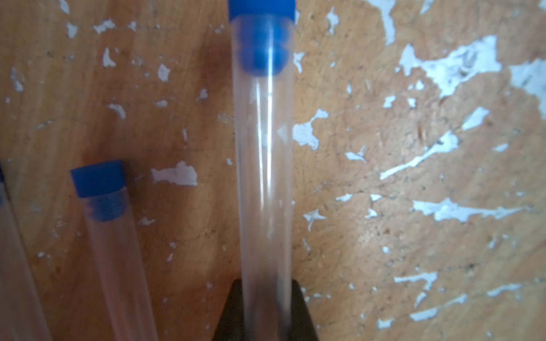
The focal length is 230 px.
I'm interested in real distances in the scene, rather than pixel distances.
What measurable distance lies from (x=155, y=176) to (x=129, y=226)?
0.077 feet

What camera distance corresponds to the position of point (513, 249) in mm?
86

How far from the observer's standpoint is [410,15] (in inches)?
2.93

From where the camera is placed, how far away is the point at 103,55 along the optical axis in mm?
86

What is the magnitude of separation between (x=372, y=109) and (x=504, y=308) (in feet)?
0.299

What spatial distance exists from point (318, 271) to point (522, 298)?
0.257 feet

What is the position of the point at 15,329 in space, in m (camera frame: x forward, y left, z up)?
(0.108, 0.122, -0.070)

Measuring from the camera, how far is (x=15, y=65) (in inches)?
3.51

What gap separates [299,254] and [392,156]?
0.051 meters

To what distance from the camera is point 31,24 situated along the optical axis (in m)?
0.086

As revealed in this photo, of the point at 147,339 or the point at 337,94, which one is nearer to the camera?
the point at 337,94

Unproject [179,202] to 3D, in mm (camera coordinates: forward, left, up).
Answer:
(94, 39, -12)

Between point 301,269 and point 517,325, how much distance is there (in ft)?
0.286

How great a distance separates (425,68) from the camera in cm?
7.7

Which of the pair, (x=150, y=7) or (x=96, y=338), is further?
(x=96, y=338)

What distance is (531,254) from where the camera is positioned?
0.281 feet

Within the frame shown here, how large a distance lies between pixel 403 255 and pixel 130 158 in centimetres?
11.6

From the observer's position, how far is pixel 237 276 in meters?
0.098

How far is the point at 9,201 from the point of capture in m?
0.101

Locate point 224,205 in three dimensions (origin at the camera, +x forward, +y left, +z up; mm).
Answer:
(92, 20, -13)
